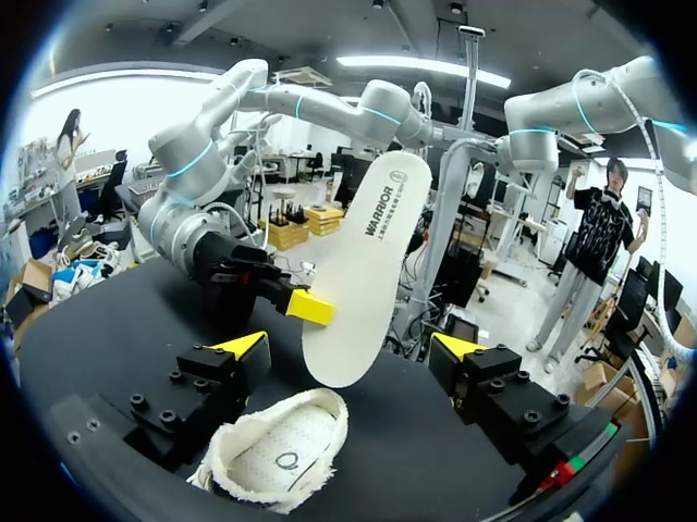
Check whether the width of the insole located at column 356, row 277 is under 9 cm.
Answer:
Yes
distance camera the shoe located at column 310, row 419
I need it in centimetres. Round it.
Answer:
It's 22 cm away.
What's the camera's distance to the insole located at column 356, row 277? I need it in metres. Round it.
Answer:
It's about 0.21 m away.
